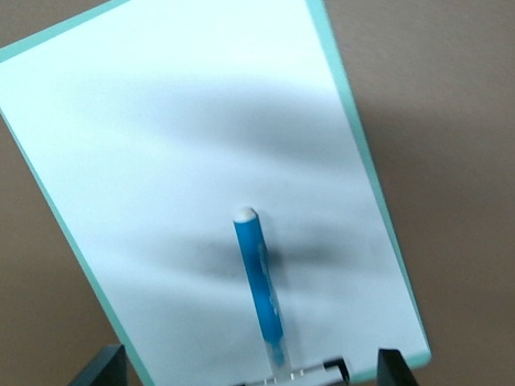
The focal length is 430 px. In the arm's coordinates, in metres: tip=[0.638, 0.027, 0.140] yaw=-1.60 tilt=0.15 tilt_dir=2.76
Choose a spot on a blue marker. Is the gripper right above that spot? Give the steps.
Blue marker: pixel (248, 228)
Spot straight below the gripper: (276, 237)
Error right in the picture ≈ -0.018 m
Error up in the picture ≈ 0.010 m
Picture right, in the arm's axes = (cos(yaw), sin(yaw)) = (cos(-1.60), sin(-1.60)) = (-0.029, -1.000)
Picture up, in the arm's axes = (-sin(yaw), cos(yaw)) = (1.000, -0.029)
Move = error right × picture right + error up × picture up = -0.018 × (-0.029, -1.000) + 0.010 × (1.000, -0.029) = (0.011, 0.018) m
Target = tip + move = (0.638, 0.027) + (0.011, 0.018) = (0.649, 0.045) m
Distance to move = √(0.011² + 0.018²) = 0.021 m
Lined up (within 0.02 m)? 0.021 ≥ 0.02, so no
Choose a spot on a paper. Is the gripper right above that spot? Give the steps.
Paper: pixel (189, 102)
Spot straight below the gripper: (276, 237)
Error right in the picture ≈ -0.055 m
Error up in the picture ≈ 0.093 m
Picture right, in the arm's axes = (cos(yaw), sin(yaw)) = (cos(-1.60), sin(-1.60)) = (-0.029, -1.000)
Picture up, in the arm's axes = (-sin(yaw), cos(yaw)) = (1.000, -0.029)
Move = error right × picture right + error up × picture up = -0.055 × (-0.029, -1.000) + 0.093 × (1.000, -0.029) = (0.095, 0.052) m
Target = tip + move = (0.638, 0.027) + (0.095, 0.052) = (0.733, 0.079) m
Distance to move = √(0.095² + 0.052²) = 0.108 m
Lined up (within 0.02 m)? 0.108 ≥ 0.02, so no
